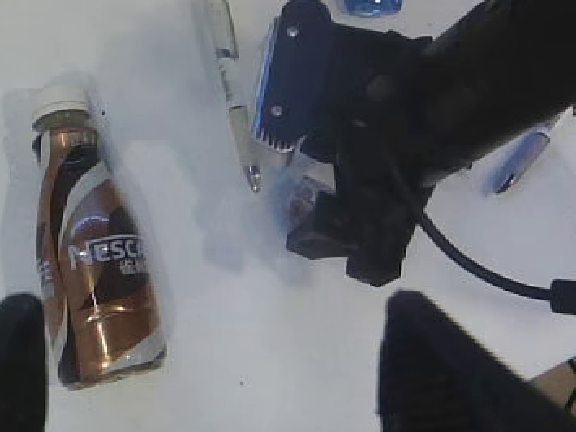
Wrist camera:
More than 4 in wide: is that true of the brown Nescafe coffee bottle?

No.

